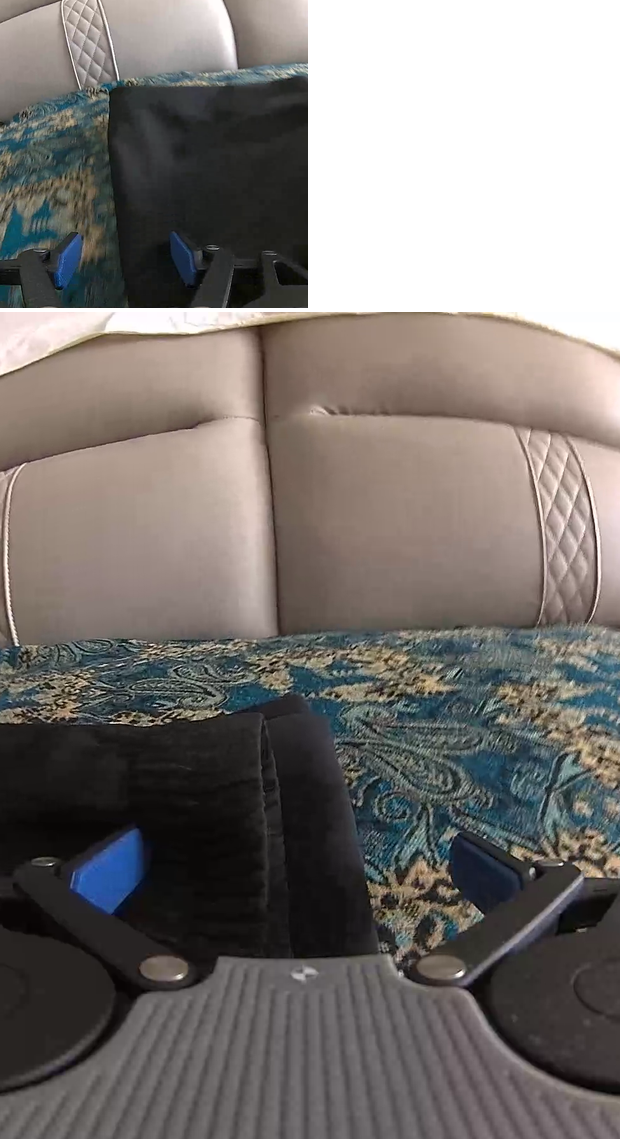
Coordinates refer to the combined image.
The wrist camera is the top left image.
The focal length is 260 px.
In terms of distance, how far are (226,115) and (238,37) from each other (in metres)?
0.43

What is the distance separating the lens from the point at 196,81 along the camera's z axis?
44.8 cm

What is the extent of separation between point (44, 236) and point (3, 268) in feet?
0.38

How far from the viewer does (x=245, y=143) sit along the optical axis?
0.20m

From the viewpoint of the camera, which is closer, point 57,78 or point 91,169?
point 91,169

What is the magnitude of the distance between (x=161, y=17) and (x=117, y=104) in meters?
0.35

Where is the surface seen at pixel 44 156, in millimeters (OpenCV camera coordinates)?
(-130, 1, 295)

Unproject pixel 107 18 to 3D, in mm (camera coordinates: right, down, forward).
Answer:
(-90, -283, 491)

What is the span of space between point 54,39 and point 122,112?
1.161ft

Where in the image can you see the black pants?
(253, 156)

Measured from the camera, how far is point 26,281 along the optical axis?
69 mm

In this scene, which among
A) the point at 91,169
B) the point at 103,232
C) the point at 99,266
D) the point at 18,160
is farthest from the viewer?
the point at 18,160

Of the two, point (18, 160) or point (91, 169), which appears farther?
point (18, 160)

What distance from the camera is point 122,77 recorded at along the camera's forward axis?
0.53 meters

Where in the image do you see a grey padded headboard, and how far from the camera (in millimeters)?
(165, 29), 519 millimeters

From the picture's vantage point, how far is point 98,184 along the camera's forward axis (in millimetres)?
228

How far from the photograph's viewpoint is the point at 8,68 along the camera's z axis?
0.49 metres

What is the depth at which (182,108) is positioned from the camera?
250 millimetres

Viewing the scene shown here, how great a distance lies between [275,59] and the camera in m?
0.58
